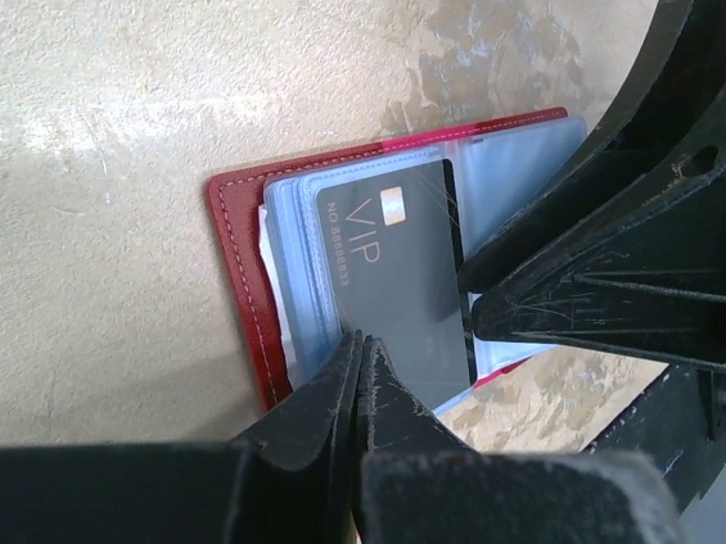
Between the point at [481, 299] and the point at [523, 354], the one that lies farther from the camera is the point at [523, 354].
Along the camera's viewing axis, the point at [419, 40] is 16.9 centimeters out.
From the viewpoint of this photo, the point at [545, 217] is 17.2 centimeters away.
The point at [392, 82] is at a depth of 16.5 centimeters.
